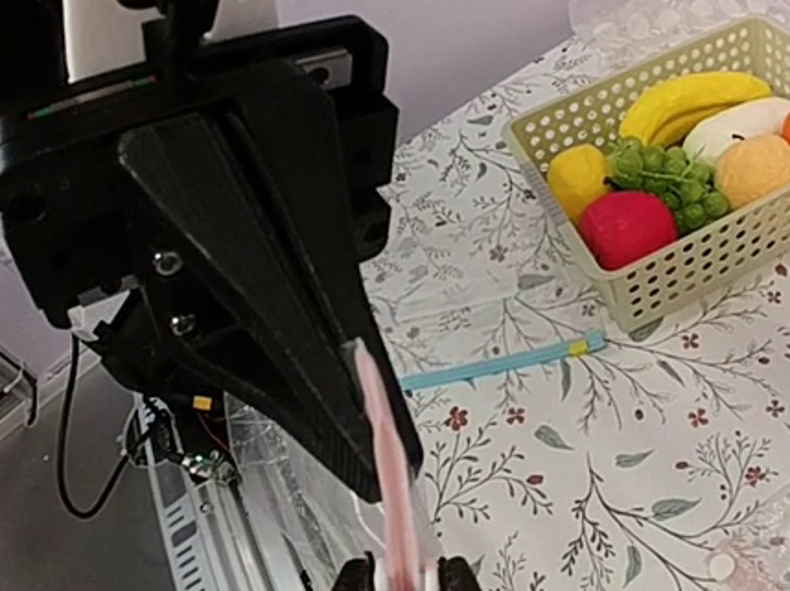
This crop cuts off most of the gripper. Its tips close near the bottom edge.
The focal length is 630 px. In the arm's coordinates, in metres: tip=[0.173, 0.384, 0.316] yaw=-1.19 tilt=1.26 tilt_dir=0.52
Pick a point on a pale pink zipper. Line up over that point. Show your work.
Pale pink zipper: at (385, 439)
Spot straight below the gripper: (404, 581)
Error right in the picture ~ 0.003 m
Error up in the picture ~ 0.020 m
Picture right, in the arm's axes = (cos(yaw), sin(yaw)) = (cos(-1.19), sin(-1.19)) = (0.372, -0.928)
Picture up, in the arm's axes = (-sin(yaw), cos(yaw)) = (0.928, 0.372)
Move = error right * picture right + error up * picture up = 0.003 * (0.372, -0.928) + 0.020 * (0.928, 0.372) = (0.020, 0.005) m
New position = tip + move = (0.173, 0.384) + (0.020, 0.005) = (0.193, 0.389) m
Length of the move = sqrt(0.020**2 + 0.005**2) = 0.021 m
Already lined up (within 0.02 m)? 0.021 >= 0.02, so no
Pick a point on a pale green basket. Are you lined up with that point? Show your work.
Pale green basket: at (735, 260)
Spot straight below the gripper: (404, 581)
Error right in the picture ~ 0.151 m
Error up in the picture ~ 0.264 m
Picture right, in the arm's axes = (cos(yaw), sin(yaw)) = (cos(-1.19), sin(-1.19)) = (0.372, -0.928)
Picture up, in the arm's axes = (-sin(yaw), cos(yaw)) = (0.928, 0.372)
Move = error right * picture right + error up * picture up = 0.151 * (0.372, -0.928) + 0.264 * (0.928, 0.372) = (0.301, -0.042) m
New position = tip + move = (0.173, 0.384) + (0.301, -0.042) = (0.474, 0.342) m
Length of the move = sqrt(0.301**2 + (-0.042)**2) = 0.304 m
Lined up (within 0.02 m)? 0.304 >= 0.02, so no
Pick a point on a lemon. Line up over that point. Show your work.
Lemon: at (579, 172)
Spot straight below the gripper: (404, 581)
Error right in the picture ~ 0.059 m
Error up in the picture ~ 0.370 m
Picture right, in the arm's axes = (cos(yaw), sin(yaw)) = (cos(-1.19), sin(-1.19)) = (0.372, -0.928)
Picture up, in the arm's axes = (-sin(yaw), cos(yaw)) = (0.928, 0.372)
Move = error right * picture right + error up * picture up = 0.059 * (0.372, -0.928) + 0.370 * (0.928, 0.372) = (0.365, 0.083) m
New position = tip + move = (0.173, 0.384) + (0.365, 0.083) = (0.538, 0.467) m
Length of the move = sqrt(0.365**2 + 0.083**2) = 0.374 m
Already lined up (within 0.02 m)? 0.374 >= 0.02, so no
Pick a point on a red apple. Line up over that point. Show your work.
Red apple: at (628, 227)
Spot straight below the gripper: (404, 581)
Error right in the picture ~ 0.078 m
Error up in the picture ~ 0.284 m
Picture right, in the arm's axes = (cos(yaw), sin(yaw)) = (cos(-1.19), sin(-1.19)) = (0.372, -0.928)
Picture up, in the arm's axes = (-sin(yaw), cos(yaw)) = (0.928, 0.372)
Move = error right * picture right + error up * picture up = 0.078 * (0.372, -0.928) + 0.284 * (0.928, 0.372) = (0.293, 0.033) m
New position = tip + move = (0.173, 0.384) + (0.293, 0.033) = (0.466, 0.417) m
Length of the move = sqrt(0.293**2 + 0.033**2) = 0.295 m
Already lined up (within 0.02 m)? 0.295 >= 0.02, so no
